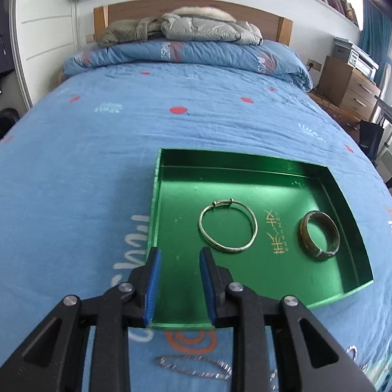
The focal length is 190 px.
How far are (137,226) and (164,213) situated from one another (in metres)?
0.037

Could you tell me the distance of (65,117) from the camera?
14.70 inches

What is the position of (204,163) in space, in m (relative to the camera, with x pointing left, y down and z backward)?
(-0.013, -0.048, -0.269)

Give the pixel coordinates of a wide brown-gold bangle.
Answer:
(318,235)

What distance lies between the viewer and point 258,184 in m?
0.267

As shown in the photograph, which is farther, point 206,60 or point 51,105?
point 206,60

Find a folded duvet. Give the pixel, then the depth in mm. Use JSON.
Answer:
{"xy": [184, 55], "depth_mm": 780}

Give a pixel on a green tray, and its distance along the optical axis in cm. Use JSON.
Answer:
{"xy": [288, 201], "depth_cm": 25.4}

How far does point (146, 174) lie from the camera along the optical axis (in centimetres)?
25.8

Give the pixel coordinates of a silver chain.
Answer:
(195, 366)

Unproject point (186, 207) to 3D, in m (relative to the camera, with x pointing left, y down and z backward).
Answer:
(0.011, 0.014, -0.229)

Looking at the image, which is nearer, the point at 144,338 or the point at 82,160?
the point at 144,338

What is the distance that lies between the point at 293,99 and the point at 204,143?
2.045 ft

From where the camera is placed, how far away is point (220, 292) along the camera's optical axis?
78 mm

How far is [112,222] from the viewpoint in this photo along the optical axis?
20.4 centimetres

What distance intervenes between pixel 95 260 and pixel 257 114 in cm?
48.4

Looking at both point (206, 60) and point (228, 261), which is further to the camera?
point (206, 60)

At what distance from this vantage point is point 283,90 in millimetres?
721

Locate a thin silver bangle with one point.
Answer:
[227,226]

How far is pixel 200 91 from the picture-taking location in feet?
1.660

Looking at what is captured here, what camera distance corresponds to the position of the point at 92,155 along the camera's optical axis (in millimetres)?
279

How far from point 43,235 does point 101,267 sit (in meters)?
0.103
